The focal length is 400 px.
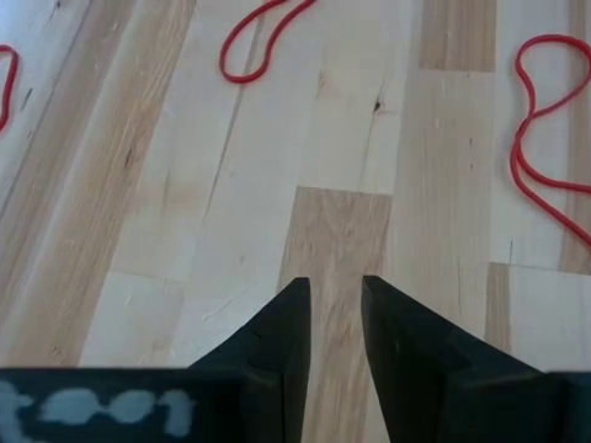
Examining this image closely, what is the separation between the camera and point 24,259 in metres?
0.211

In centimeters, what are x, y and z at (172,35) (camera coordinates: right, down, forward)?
(-7.6, -11.5, 24.7)

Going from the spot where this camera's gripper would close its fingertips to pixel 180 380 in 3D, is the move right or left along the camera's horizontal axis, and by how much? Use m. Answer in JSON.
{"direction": "left", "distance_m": 0.023}

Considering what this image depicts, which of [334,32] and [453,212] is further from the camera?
[334,32]

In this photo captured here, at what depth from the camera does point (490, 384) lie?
4.7cm

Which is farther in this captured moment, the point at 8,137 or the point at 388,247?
the point at 8,137

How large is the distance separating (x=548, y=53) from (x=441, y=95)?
5.8 centimetres

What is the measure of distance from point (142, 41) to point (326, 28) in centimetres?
11.5

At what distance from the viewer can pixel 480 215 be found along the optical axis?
0.177 m

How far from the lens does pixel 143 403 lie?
0.035m

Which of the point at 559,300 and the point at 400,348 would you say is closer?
the point at 400,348

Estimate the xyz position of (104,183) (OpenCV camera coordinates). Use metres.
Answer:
(-0.104, -0.020, 0.218)

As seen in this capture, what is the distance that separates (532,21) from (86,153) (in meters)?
0.253

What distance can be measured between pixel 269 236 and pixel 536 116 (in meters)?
0.141

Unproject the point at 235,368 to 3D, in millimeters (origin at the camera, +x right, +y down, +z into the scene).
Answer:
(-9, 22, 60)

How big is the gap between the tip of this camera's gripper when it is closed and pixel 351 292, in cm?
6.9

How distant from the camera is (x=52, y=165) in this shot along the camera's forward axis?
0.229m

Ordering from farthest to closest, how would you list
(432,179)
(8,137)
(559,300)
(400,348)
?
(8,137) → (432,179) → (559,300) → (400,348)

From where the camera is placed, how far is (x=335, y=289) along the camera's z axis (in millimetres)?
178

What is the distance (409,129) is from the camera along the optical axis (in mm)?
198

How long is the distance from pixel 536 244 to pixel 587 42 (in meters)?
0.113

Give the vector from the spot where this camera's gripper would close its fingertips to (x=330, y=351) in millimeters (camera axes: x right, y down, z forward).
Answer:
(3, 35, 60)

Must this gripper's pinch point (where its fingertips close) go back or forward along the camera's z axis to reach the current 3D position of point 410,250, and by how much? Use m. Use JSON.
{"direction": "forward", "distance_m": 0.069}

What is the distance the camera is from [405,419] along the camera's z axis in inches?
2.88

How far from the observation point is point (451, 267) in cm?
17.2

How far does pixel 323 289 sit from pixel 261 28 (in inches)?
6.27

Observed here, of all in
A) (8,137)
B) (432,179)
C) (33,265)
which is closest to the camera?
(432,179)
